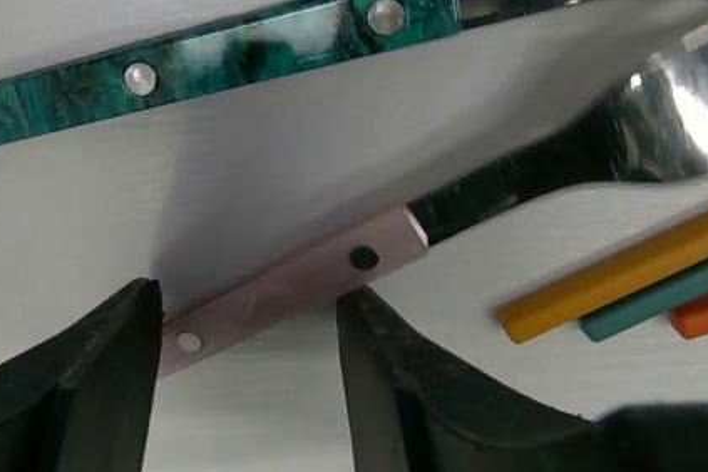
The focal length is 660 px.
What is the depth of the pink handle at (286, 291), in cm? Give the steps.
True size ≈ 1.2 cm
Edges: (274, 265), (297, 314)
Size in the image = √((297 − 274)² + (314 − 265)²) = 54 px
Depth = focal length × true size ÷ size in the image = 660 × 1.2 ÷ 54 = 14.7 cm
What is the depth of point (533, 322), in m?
0.138
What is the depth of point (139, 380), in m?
0.123
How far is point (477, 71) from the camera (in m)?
0.121
